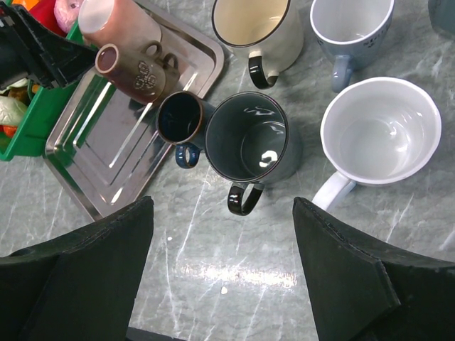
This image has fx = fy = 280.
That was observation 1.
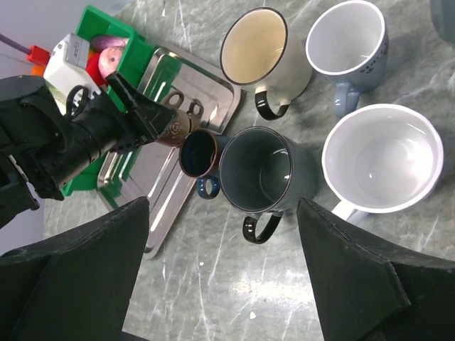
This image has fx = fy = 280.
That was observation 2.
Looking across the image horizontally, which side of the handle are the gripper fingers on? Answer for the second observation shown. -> Left.
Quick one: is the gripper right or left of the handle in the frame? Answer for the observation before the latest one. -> Left.
